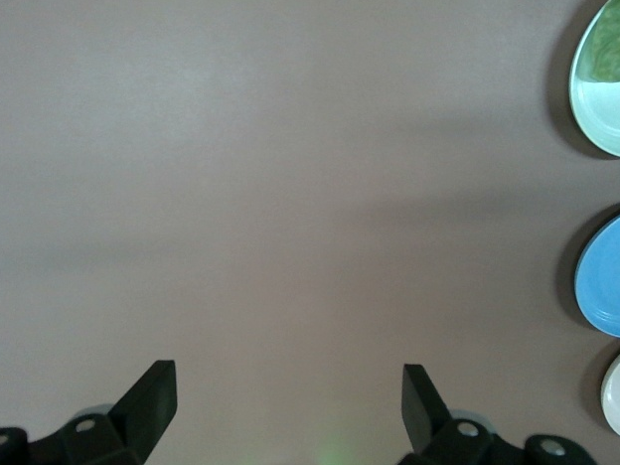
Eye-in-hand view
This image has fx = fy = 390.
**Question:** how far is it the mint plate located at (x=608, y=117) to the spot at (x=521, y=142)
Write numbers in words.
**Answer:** ten centimetres

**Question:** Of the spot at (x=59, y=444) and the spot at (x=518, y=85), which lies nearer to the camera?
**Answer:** the spot at (x=59, y=444)

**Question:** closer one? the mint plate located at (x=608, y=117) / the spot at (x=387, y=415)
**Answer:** the mint plate located at (x=608, y=117)

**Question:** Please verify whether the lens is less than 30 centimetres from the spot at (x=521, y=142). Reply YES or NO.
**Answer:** NO

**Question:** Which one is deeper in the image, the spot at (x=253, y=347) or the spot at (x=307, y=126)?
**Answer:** the spot at (x=253, y=347)

